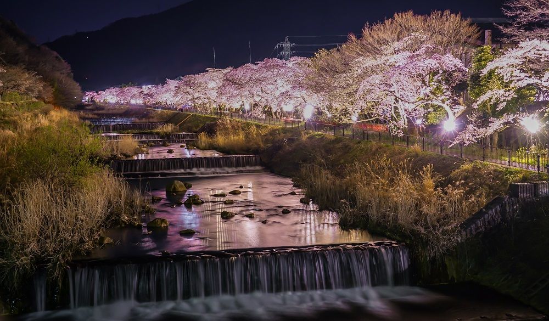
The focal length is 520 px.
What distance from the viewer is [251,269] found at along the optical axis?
16.6 m

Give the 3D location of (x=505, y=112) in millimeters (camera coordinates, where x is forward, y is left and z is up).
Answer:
(29688, -13305, 2746)

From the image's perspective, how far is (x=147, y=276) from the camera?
1603 centimetres

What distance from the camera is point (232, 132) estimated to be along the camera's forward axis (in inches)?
2068

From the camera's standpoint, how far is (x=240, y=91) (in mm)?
66688

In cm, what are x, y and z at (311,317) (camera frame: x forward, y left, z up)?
(1492, -107, -454)

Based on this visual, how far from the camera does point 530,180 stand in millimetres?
18906

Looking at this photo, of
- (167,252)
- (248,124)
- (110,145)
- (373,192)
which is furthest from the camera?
(248,124)

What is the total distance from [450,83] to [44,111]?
51118 millimetres

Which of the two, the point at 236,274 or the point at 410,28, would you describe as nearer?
the point at 236,274

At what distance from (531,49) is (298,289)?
1346cm

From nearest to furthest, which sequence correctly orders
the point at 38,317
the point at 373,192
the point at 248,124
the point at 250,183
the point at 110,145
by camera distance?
the point at 38,317 → the point at 373,192 → the point at 250,183 → the point at 110,145 → the point at 248,124

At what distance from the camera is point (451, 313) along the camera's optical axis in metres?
14.8

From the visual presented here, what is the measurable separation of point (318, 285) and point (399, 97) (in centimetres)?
1889

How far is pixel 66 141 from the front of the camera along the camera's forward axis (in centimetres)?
2322

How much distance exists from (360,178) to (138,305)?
1398cm

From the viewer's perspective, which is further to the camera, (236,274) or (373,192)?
(373,192)

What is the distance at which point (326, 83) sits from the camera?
43.0 meters

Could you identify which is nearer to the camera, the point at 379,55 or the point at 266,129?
the point at 379,55

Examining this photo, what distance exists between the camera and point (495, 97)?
23.2 meters

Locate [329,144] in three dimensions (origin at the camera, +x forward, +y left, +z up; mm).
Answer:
(36219, -3870, 1117)

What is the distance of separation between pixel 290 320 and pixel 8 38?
225 ft

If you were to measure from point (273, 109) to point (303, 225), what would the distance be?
42607mm
